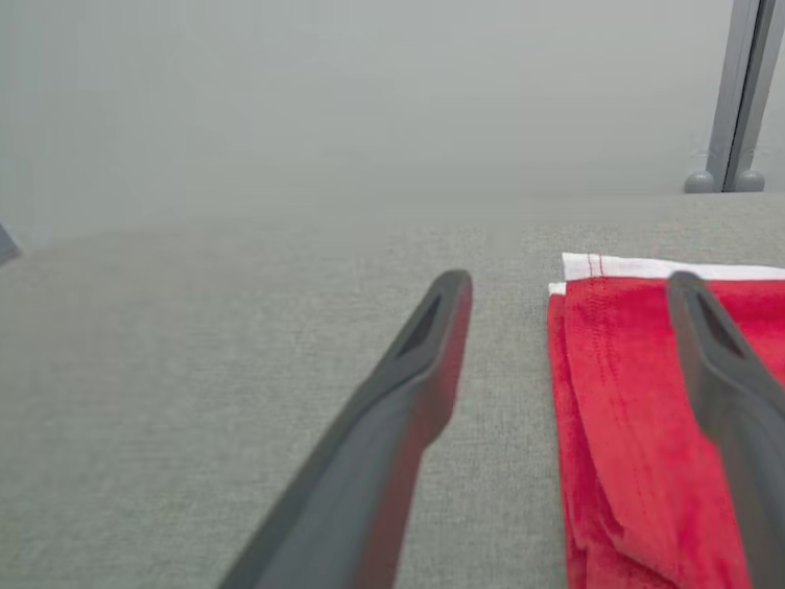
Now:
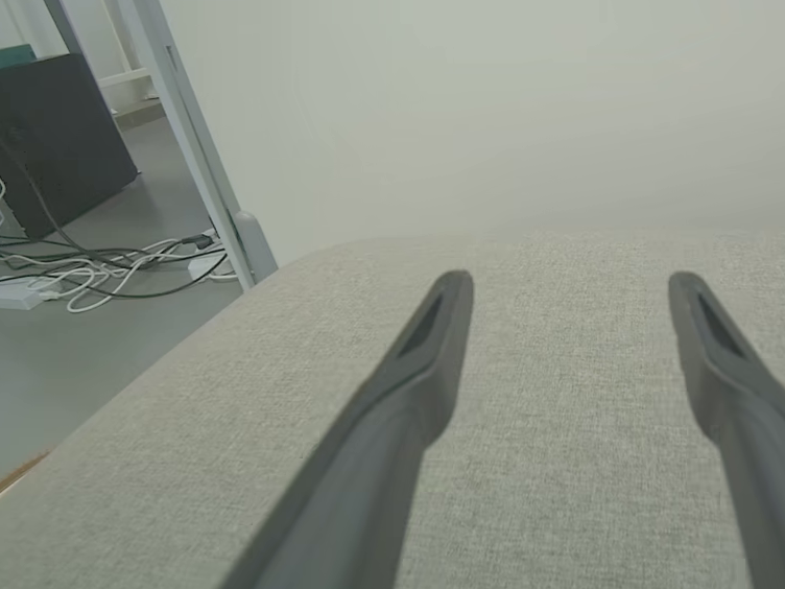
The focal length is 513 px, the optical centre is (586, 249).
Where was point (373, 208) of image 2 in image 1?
[139, 183]
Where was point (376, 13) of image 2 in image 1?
out of view
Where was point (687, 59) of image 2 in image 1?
[503, 6]
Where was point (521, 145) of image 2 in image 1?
[319, 104]
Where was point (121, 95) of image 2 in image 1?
out of view
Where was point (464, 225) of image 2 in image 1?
[260, 199]
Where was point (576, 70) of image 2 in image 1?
[376, 15]
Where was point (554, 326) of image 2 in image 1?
[305, 345]
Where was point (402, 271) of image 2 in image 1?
[123, 279]
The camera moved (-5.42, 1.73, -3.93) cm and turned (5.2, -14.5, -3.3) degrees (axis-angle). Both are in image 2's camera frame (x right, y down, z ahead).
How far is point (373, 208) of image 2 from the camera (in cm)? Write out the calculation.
Match in image 1: (139, 183)
Lens distortion: too large to triangulate
Depth: about 80.5 cm
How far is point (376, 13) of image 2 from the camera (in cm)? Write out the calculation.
Match in image 1: out of view, so can't triangulate
Depth: about 65.1 cm
